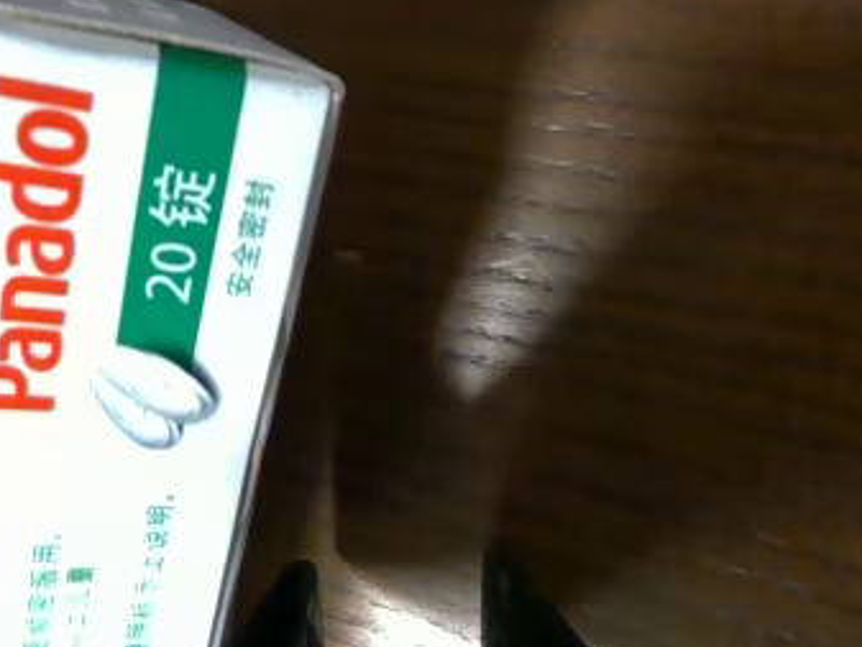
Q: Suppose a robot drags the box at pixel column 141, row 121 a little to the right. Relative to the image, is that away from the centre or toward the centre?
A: Toward the centre.
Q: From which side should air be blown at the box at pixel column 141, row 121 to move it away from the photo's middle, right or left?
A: Right.
